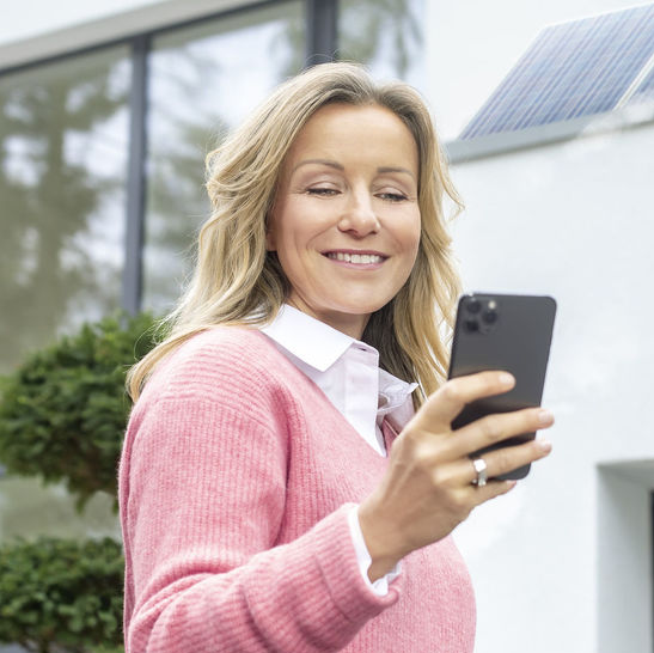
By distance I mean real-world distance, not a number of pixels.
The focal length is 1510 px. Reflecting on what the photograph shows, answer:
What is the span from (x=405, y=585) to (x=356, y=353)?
0.34 m

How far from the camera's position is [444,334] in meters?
2.76

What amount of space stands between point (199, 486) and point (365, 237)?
0.51 meters

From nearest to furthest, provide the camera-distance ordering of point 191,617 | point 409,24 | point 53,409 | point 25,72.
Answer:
point 191,617 → point 53,409 → point 409,24 → point 25,72

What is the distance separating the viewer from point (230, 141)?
2116 mm

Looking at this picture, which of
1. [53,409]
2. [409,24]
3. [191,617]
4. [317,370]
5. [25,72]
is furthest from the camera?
[25,72]

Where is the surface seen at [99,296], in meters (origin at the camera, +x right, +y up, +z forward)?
(-1.19, 0.16, 7.95)

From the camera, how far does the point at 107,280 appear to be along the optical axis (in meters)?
7.95

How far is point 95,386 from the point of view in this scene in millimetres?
5521

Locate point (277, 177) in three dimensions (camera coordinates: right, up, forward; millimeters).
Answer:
(-67, 203, 2051)

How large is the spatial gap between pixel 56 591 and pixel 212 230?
12.0 ft

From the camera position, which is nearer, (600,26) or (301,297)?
(301,297)

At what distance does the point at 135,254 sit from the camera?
7.77 meters

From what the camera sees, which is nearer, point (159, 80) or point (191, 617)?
point (191, 617)

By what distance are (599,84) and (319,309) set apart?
3.38 meters

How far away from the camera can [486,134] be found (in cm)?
541

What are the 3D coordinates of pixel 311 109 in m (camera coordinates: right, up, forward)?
(-0.02, 0.30, 2.05)

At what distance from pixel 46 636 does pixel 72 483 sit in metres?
0.57

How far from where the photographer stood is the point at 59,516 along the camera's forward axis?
7.77 m

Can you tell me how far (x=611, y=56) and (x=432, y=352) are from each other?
10.6 feet

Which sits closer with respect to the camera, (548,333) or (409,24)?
(548,333)

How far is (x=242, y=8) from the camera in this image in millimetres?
7569

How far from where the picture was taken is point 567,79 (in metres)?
5.34
